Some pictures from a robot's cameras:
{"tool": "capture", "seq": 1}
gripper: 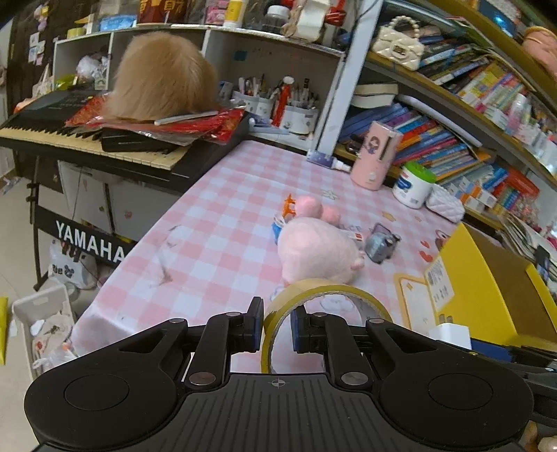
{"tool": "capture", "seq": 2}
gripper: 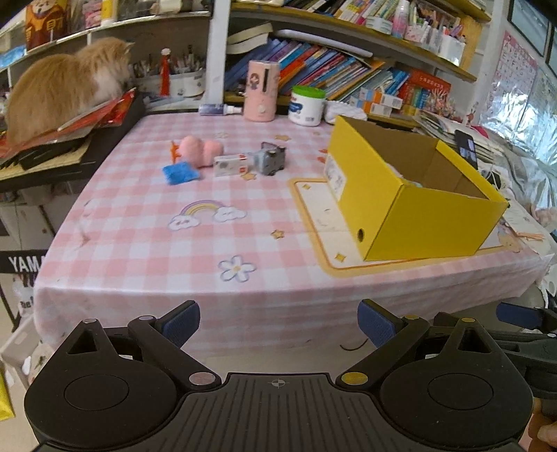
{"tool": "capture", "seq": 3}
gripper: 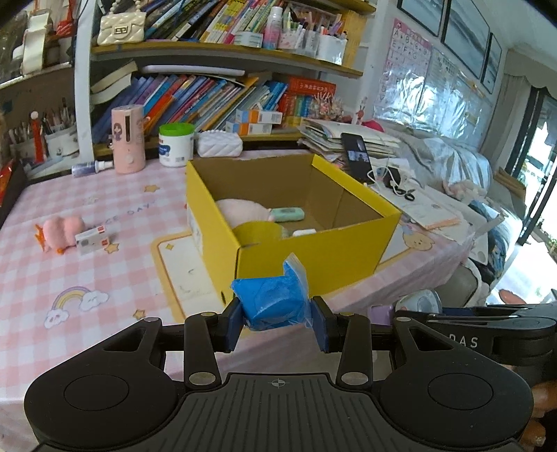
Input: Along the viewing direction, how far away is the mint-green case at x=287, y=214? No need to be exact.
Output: 46 centimeters
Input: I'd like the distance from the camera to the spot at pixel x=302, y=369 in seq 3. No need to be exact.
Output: 39 centimeters
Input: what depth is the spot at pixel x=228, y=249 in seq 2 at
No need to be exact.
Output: 30 centimeters
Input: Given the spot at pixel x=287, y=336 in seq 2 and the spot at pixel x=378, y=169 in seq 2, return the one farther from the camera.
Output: the spot at pixel x=287, y=336 in seq 2
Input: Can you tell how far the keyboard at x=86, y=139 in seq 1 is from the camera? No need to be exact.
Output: 45 centimeters
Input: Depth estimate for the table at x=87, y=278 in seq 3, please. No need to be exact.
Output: 28 centimeters
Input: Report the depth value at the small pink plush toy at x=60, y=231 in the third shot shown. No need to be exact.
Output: 29 centimeters
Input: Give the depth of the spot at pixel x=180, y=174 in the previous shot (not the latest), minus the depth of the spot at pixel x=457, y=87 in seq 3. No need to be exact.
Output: -121 centimeters
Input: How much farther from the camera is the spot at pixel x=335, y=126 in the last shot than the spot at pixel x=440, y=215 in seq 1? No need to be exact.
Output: 10 centimeters
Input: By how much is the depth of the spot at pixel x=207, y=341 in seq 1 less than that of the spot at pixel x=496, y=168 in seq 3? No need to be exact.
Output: 240 centimeters
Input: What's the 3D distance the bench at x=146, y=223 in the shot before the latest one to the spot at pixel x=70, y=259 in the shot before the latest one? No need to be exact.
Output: 12 centimeters
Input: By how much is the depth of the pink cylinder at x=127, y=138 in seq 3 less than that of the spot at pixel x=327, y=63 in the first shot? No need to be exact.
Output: 24 centimeters
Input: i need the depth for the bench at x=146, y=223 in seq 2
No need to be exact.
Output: 31 centimeters
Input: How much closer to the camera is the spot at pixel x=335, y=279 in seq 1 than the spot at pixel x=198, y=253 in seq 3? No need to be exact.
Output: 7 centimeters
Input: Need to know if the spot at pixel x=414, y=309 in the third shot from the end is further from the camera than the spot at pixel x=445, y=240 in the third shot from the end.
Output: no
